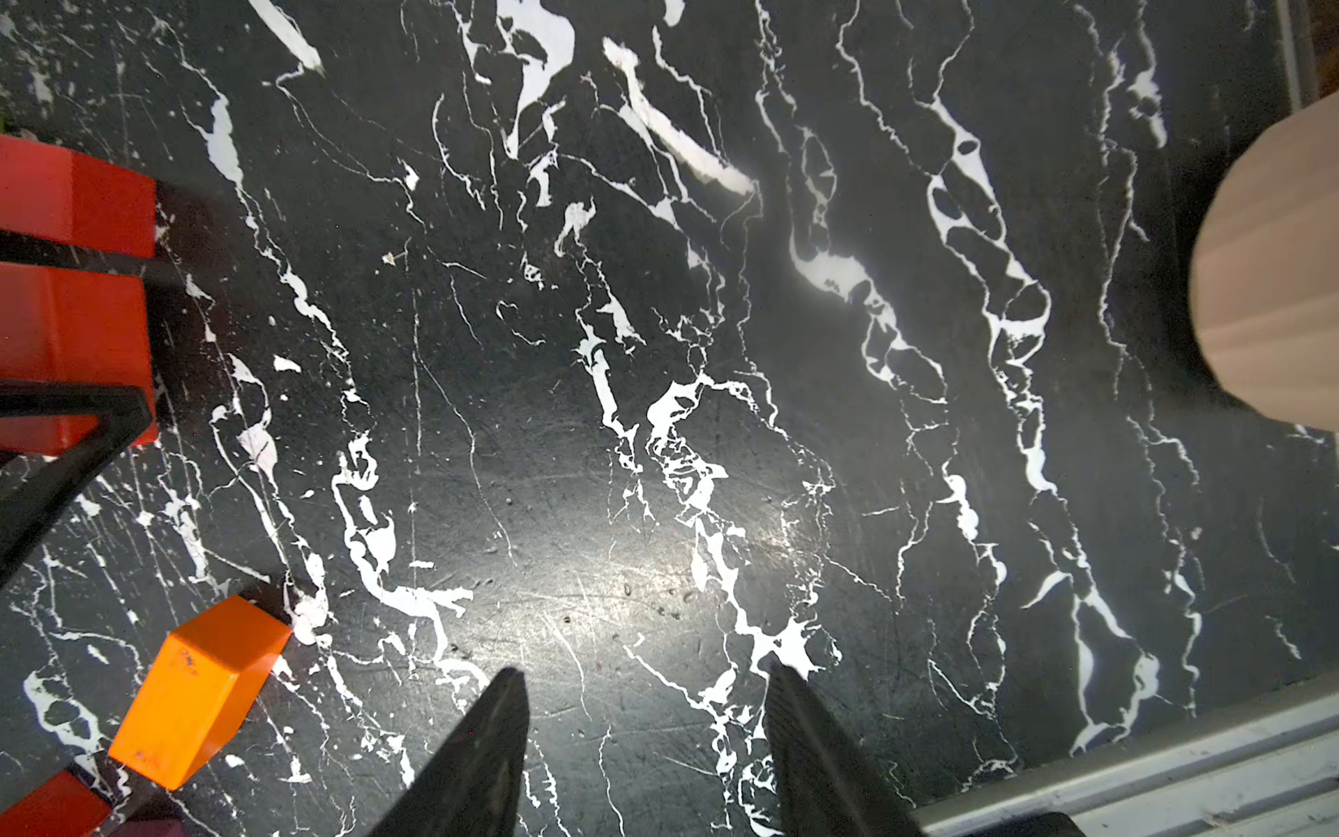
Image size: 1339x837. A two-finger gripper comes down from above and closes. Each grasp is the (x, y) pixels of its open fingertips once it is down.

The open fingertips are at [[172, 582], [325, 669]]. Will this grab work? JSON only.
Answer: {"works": true}

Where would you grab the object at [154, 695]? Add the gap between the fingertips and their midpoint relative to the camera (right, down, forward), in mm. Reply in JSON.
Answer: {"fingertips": [[209, 585], [226, 755]], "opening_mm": 76, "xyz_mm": [-188, 101, 203]}

